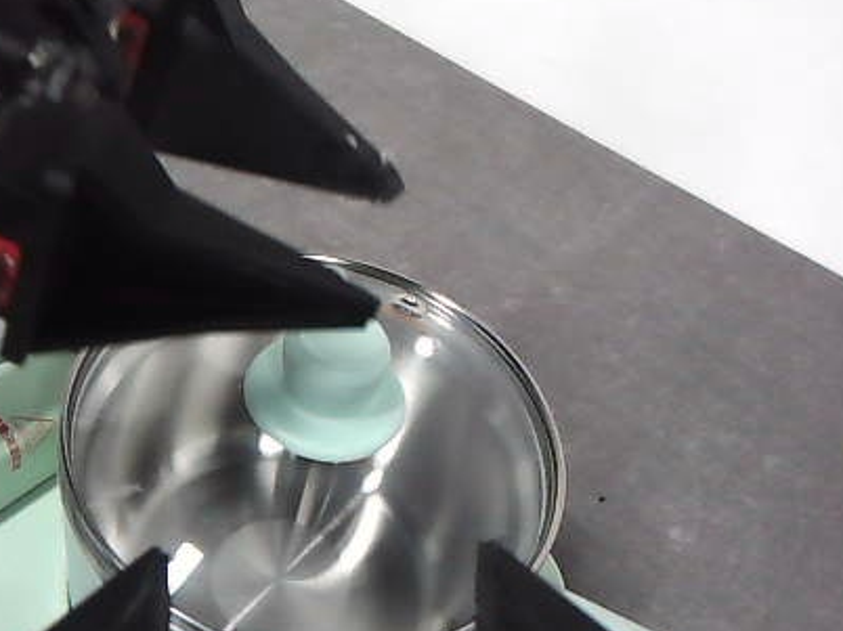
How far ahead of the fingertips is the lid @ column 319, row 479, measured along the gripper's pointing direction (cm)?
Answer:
20.6
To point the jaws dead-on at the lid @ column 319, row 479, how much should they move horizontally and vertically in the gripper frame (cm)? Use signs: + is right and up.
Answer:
-0.1, -9.9
